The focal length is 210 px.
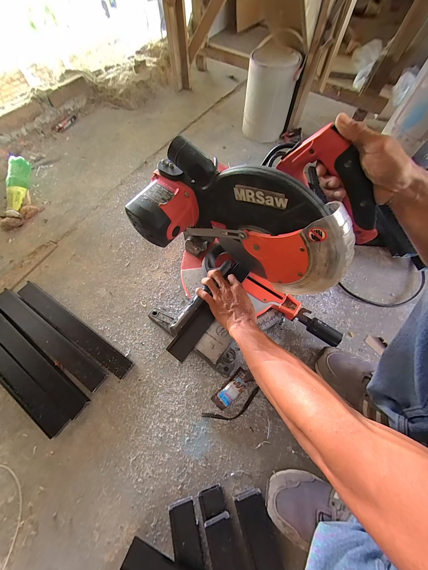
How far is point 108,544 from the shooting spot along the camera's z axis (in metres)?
0.39

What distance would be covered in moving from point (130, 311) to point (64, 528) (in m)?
0.43

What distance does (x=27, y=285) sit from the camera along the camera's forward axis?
586mm

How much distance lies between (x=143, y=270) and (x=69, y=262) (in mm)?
223

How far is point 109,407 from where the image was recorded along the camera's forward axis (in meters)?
0.48

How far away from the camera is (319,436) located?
191mm

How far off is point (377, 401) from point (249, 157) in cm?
88.5

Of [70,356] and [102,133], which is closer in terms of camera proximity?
[70,356]

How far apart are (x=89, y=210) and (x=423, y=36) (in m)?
1.21

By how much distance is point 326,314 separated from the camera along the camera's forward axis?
58.0cm

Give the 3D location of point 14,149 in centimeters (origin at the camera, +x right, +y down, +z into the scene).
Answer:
(-76.4, -51.8, 81.4)

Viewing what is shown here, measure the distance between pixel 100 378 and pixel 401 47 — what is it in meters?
1.30

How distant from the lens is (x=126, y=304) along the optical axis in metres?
0.59

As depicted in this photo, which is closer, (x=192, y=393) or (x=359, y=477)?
(x=359, y=477)

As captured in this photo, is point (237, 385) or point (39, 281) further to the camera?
point (39, 281)

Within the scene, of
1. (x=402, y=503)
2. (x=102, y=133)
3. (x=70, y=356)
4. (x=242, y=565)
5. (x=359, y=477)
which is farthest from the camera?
(x=102, y=133)

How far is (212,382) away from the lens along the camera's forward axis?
508mm

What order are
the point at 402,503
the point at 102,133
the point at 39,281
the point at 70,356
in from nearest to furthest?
the point at 402,503 → the point at 70,356 → the point at 39,281 → the point at 102,133

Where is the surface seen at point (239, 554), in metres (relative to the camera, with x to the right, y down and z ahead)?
(0.045, 0.470, 0.371)

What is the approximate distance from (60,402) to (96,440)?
0.12 metres

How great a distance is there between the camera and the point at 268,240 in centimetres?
35.3

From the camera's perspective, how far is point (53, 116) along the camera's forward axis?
86.2 cm

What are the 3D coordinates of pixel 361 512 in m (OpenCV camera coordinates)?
(0.110, 0.169, 0.158)
